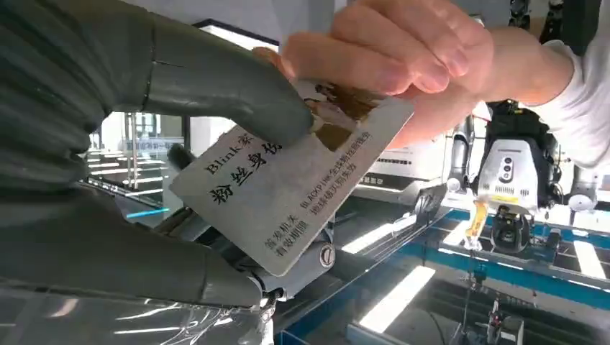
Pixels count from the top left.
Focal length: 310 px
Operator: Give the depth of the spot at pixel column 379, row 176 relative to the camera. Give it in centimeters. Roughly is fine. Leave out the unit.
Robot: 804
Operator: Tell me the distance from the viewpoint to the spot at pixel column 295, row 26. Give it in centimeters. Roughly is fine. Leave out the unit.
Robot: 120
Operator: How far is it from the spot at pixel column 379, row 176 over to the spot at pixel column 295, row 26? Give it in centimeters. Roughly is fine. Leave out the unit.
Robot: 714
